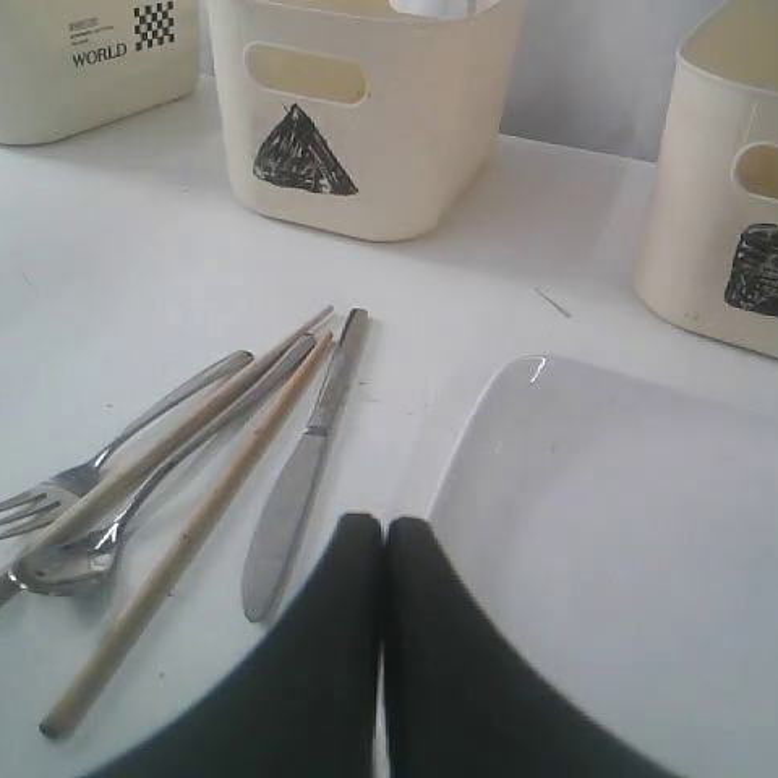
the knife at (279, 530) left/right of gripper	left
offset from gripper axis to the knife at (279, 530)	left by 4.3 cm / down by 11.9 cm
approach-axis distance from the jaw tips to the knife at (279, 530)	19.6 cm
